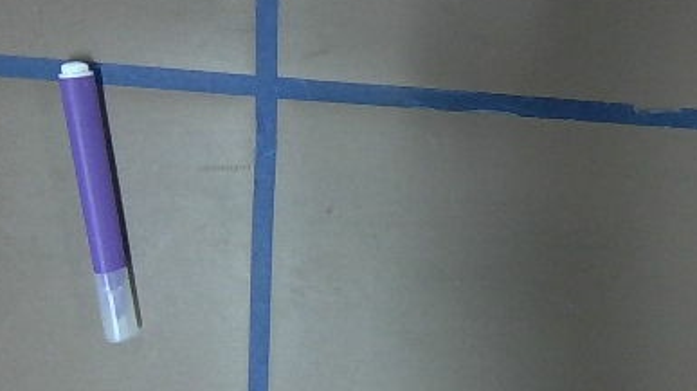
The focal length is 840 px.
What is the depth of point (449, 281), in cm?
42.8
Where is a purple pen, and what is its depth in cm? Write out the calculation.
Position in the image: (78, 85)
Opposite edges: (73, 61), (124, 339)
Size in the image = sqrt((124 - 73)^2 + (339 - 61)^2) = 283 px
Real size ≈ 13.8 cm
Depth = focal length * real size / size in the image = 840 * 13.8 / 283 = 41.0 cm
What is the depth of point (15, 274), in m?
0.408
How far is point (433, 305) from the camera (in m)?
0.430
